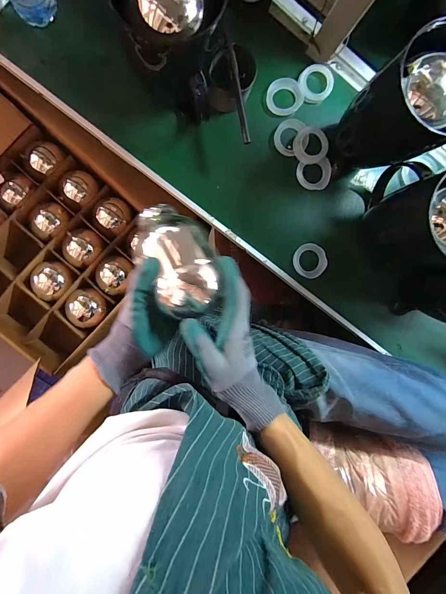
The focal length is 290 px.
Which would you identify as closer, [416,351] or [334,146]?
[334,146]

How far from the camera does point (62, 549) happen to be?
132 millimetres

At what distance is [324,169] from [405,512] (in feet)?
1.820

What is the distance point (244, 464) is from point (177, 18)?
0.478 m

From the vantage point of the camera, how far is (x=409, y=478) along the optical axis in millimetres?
495

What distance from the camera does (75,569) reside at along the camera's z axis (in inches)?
5.06

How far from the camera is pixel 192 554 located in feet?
0.522

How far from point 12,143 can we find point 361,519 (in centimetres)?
91.8

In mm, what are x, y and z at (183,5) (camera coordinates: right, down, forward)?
(-48, -337, 320)

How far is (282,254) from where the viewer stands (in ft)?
1.784

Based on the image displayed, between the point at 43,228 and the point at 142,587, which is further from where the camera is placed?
the point at 43,228

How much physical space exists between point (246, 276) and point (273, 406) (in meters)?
0.266

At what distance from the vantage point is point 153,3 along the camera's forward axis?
0.312m

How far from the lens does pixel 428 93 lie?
0.388 m

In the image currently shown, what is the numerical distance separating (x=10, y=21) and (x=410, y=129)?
2.088ft

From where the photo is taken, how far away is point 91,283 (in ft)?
2.279

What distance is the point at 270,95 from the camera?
19.70 inches

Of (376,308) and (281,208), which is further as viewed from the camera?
(376,308)

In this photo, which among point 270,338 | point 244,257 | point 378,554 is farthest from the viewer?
point 244,257

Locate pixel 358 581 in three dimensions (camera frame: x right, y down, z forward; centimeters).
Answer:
(12.7, 27.4, 31.2)

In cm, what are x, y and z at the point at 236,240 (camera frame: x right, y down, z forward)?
(1.9, -10.3, 51.9)

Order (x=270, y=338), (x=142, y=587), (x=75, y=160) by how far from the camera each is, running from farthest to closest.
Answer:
(x=75, y=160), (x=270, y=338), (x=142, y=587)

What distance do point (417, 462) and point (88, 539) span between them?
21.37 inches
